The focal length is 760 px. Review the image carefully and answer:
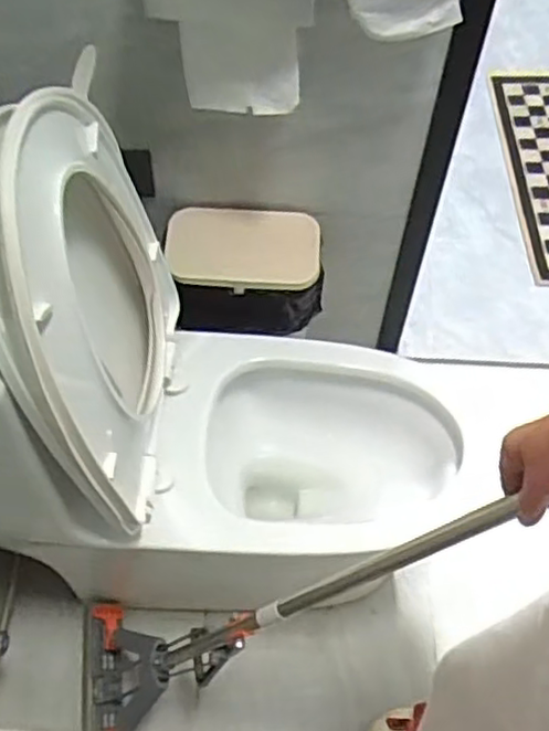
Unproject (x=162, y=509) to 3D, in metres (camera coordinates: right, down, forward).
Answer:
(-0.148, 0.191, 0.982)

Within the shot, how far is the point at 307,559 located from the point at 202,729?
1.349 feet

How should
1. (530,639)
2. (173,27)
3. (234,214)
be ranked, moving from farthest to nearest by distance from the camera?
(234,214), (173,27), (530,639)

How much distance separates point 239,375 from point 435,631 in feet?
1.743

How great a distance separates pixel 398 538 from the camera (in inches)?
38.71

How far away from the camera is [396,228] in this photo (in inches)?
53.65

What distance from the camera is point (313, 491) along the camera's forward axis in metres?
1.239

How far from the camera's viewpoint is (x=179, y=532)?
968mm

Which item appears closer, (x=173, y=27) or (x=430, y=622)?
(x=173, y=27)

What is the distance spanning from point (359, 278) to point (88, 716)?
0.901 m

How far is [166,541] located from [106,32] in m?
0.748

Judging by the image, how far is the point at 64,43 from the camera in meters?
1.154

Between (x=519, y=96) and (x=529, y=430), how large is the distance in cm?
181.4

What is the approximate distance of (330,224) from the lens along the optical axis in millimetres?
1330

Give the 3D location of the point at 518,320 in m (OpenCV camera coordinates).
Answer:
(0.529, -0.094, 1.693)

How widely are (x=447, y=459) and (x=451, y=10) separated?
1.931ft

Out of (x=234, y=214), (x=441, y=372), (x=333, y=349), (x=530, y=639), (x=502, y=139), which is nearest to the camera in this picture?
(x=530, y=639)

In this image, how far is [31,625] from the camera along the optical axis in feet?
4.043

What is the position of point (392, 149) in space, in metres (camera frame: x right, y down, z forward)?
(0.185, -0.339, 1.252)

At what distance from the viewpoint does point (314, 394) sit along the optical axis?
1.187m

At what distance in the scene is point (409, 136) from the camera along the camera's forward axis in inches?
48.71

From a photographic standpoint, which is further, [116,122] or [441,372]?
[441,372]

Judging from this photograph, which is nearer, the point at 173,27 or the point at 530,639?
the point at 530,639
